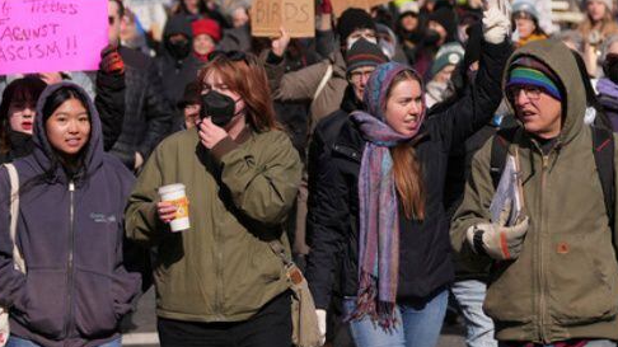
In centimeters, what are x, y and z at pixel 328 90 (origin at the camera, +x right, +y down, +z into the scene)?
(11, -45, 1200)

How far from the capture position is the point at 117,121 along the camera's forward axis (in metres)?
9.31

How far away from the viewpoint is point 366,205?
8186mm

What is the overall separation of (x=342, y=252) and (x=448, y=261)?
1.30 feet

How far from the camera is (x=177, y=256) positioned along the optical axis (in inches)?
297

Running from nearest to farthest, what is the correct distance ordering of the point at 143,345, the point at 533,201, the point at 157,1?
the point at 533,201 → the point at 143,345 → the point at 157,1

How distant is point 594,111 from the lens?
354 inches

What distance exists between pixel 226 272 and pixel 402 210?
3.19 ft

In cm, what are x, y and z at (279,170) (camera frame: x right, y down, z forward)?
(-10, -1, 752)

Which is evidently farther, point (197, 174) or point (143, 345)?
point (143, 345)

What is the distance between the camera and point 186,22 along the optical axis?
56.3ft

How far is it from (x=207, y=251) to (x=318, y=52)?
822 cm

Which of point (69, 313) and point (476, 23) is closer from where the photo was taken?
point (69, 313)

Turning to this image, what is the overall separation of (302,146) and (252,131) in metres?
4.85

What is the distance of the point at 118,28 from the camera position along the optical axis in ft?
49.2

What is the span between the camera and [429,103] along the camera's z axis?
11.9 m

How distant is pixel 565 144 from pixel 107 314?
5.49ft

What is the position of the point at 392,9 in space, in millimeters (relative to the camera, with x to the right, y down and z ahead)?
(859, -1691, 22845)

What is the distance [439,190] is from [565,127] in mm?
1282

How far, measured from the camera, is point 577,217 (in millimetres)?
7050

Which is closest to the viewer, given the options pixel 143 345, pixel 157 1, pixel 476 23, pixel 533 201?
pixel 533 201

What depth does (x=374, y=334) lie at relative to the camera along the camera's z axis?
815 centimetres
